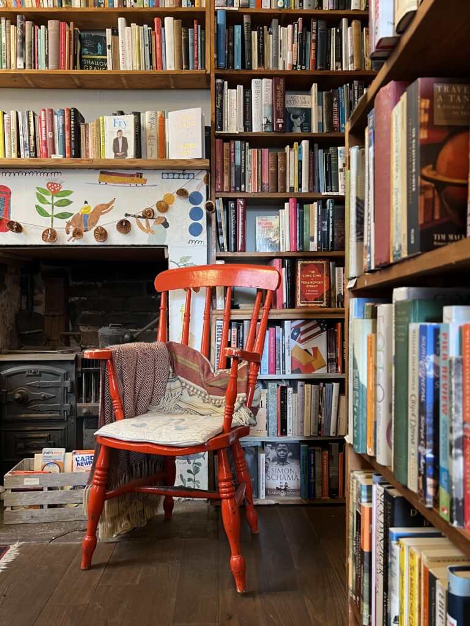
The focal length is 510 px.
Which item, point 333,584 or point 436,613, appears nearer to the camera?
point 436,613

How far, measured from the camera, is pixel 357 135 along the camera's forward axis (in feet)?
3.68

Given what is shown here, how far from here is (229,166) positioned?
7.45ft

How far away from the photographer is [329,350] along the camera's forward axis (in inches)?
90.1

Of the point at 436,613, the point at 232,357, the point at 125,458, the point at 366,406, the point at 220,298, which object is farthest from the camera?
the point at 220,298

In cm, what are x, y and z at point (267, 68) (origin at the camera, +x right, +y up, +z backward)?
(14, 109, -225)

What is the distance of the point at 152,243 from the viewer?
2.30 meters

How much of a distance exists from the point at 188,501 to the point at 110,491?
650 millimetres

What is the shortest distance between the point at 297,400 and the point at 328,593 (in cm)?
90

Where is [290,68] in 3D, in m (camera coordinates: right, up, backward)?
(0.24, 1.08, -2.23)

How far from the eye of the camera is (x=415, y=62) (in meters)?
0.82

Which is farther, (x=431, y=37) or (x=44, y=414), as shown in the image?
(x=44, y=414)

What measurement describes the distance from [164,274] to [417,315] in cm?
147

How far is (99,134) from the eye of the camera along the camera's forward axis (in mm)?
2270

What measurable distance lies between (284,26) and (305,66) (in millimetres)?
241

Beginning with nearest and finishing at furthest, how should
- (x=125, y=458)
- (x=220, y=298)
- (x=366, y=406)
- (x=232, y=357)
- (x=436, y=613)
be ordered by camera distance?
(x=436, y=613)
(x=366, y=406)
(x=232, y=357)
(x=125, y=458)
(x=220, y=298)

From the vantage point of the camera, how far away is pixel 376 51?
2.77 feet

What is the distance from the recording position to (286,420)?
2246 millimetres

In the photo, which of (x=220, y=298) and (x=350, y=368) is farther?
(x=220, y=298)

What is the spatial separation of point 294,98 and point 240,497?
5.77 ft

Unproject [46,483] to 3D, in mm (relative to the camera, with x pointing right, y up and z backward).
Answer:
(-739, -669, -1986)

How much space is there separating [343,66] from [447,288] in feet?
6.04

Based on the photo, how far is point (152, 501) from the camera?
1.96 metres
